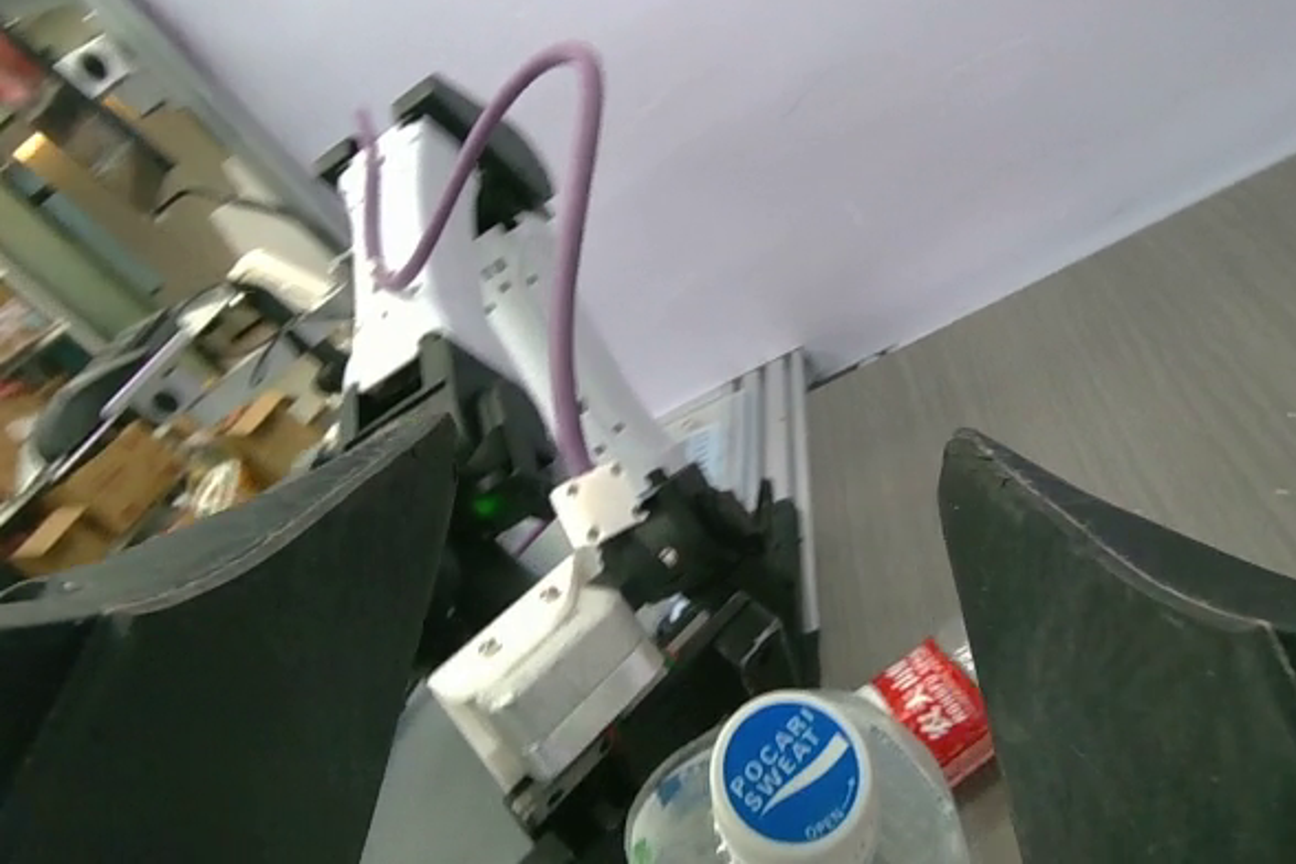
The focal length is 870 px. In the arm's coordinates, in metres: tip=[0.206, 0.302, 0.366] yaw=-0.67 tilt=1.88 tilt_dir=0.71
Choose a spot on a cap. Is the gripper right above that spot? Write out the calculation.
Cap: at (790, 765)
Where the gripper would land: (918, 732)
Error right in the picture ≈ -0.012 m
Error up in the picture ≈ -0.026 m
Picture right, in the arm's axes = (cos(yaw), sin(yaw)) = (cos(-0.67), sin(-0.67)) = (0.784, -0.621)
Picture up, in the arm's axes = (-sin(yaw), cos(yaw)) = (0.621, 0.784)
Move = error right × picture right + error up × picture up = -0.012 × (0.784, -0.621) + (-0.026) × (0.621, 0.784) = (-0.026, -0.013) m
New position = tip + move = (0.206, 0.302) + (-0.026, -0.013) = (0.180, 0.289) m
Length of the move = √((-0.026)² + (-0.013)²) = 0.029 m
Lined up (within 0.02 m)? 0.029 ≥ 0.02, so no
